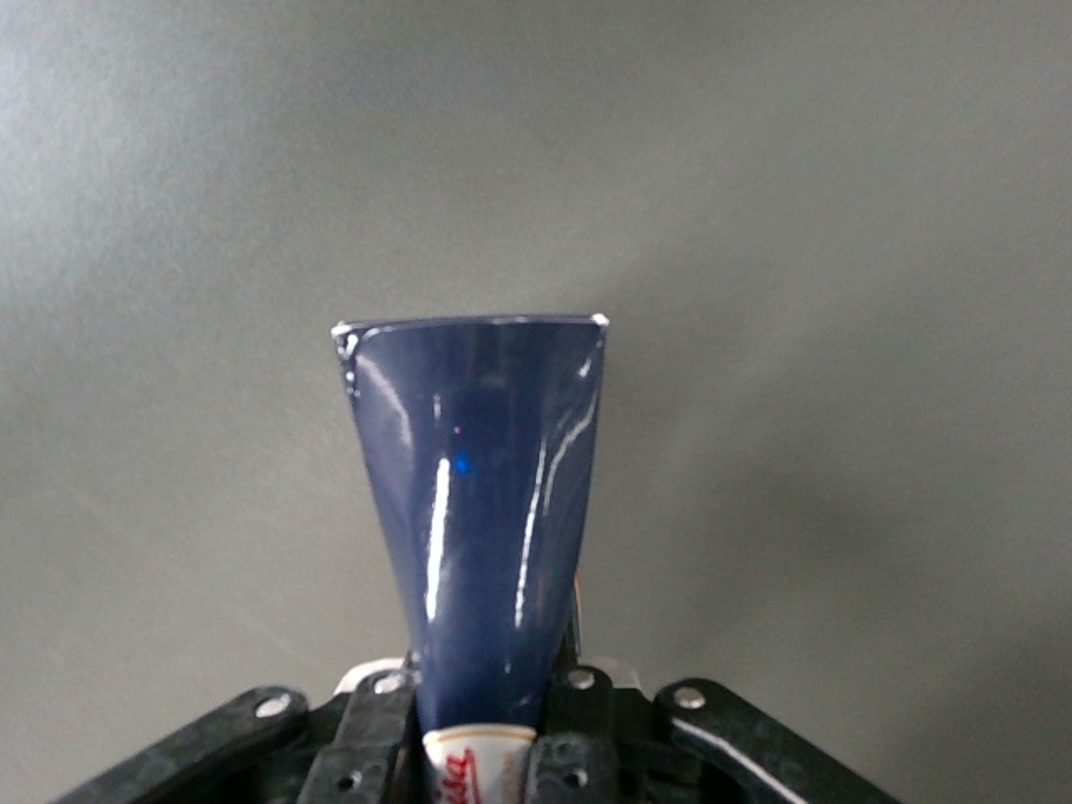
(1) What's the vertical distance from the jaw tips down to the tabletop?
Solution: about 8.8 cm
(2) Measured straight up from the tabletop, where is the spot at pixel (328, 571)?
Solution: about 0.0 cm
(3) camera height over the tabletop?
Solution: about 24.7 cm
